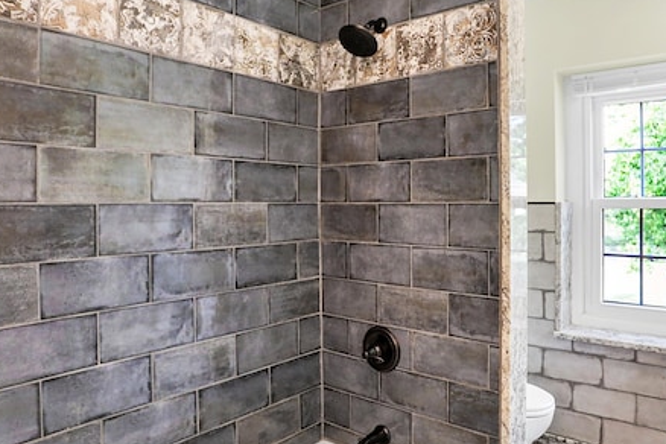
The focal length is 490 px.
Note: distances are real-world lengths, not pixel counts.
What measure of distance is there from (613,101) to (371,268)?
69.6 inches

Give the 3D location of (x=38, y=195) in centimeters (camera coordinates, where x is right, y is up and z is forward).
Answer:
(-69, 6, 126)

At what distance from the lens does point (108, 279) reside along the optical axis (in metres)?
1.38

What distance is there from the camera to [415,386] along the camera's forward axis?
5.39 feet

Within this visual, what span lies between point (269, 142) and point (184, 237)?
1.48 feet

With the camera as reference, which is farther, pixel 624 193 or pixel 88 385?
pixel 624 193

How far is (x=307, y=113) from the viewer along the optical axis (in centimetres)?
189

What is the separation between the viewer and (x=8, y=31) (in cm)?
122

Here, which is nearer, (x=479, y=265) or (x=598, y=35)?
(x=479, y=265)

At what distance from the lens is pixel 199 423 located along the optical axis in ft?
5.16

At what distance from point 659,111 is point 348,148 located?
176 cm

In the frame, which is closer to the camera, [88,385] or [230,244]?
[88,385]

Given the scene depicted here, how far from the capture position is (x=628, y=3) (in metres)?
2.32

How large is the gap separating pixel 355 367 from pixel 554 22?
2.12m

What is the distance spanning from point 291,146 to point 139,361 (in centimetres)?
85

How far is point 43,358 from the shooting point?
1.28 m

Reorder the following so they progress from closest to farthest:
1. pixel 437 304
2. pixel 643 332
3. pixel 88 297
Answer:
pixel 88 297
pixel 437 304
pixel 643 332

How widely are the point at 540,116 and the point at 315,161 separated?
145cm

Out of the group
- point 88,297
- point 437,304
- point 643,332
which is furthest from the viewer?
point 643,332

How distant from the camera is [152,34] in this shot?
1.46 metres

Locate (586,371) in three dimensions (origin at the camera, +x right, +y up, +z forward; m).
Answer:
(1.35, -0.80, 2.49)

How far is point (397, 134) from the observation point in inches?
66.1

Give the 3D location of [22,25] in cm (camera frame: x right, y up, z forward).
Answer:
(-72, 46, 124)
